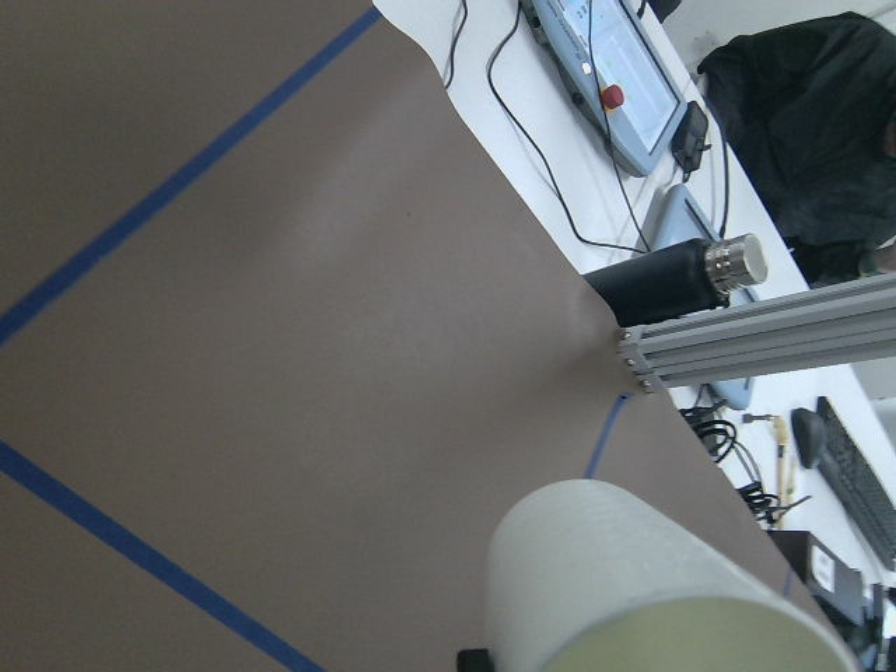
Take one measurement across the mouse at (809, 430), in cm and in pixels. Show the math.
Real span ≈ 9.8 cm
Edge pixels: (804, 409), (817, 464)
Apparent span = sqrt((817 - 804)^2 + (464 - 409)^2) = 57 px
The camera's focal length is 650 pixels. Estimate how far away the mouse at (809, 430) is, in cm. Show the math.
Distance from the camera = focal length * real span / apparent span = 650 * 9.8 / 57 = 111.8 cm
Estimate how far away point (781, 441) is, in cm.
109.2
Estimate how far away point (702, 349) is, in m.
0.574
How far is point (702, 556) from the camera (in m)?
0.203
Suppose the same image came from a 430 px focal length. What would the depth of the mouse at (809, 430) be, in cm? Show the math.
Distance from the camera = focal length * real span / apparent span = 430 * 9.8 / 57 = 73.9 cm
